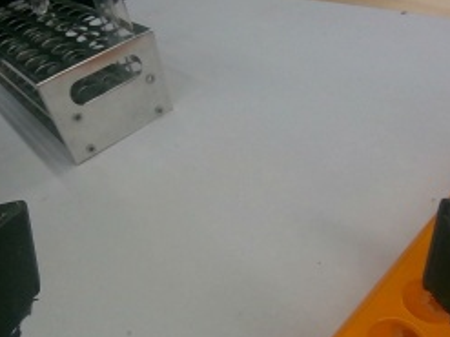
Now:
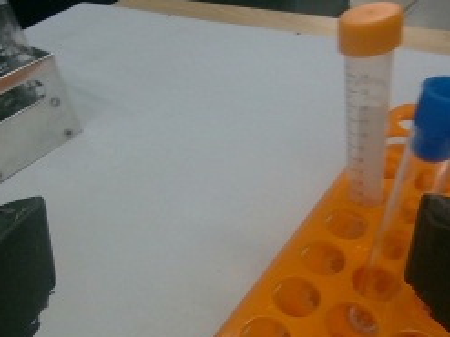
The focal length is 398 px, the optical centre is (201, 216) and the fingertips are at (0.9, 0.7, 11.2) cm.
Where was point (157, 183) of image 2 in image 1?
[252, 166]
